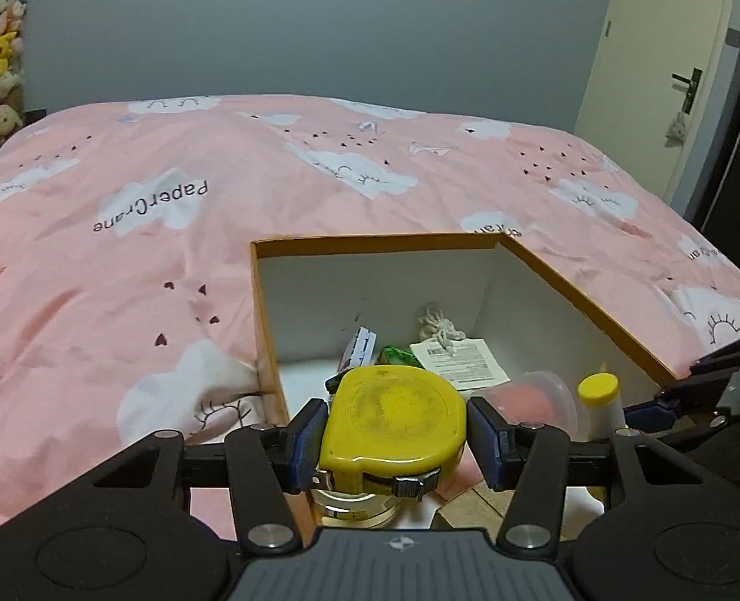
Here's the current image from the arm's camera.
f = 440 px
need distance the small yellow-capped white bottle near column 598, row 402 to the round yellow tape measure near column 392, row 423
Options: 8 inches | 5 inches | 12 inches | 19 inches

5 inches

Any idea how far the surface at column 177, row 283 is from the surface at column 662, row 54?
Options: 52 inches | 184 inches | 98 inches

98 inches

What distance is the round yellow tape measure near column 392, row 423 from the camera at?
Options: 1 inch | 3 inches | 2 inches | 5 inches

5 inches

What's the depth to the surface at column 434, row 547?
Options: 10 inches | 2 inches | 5 inches | 20 inches

2 inches

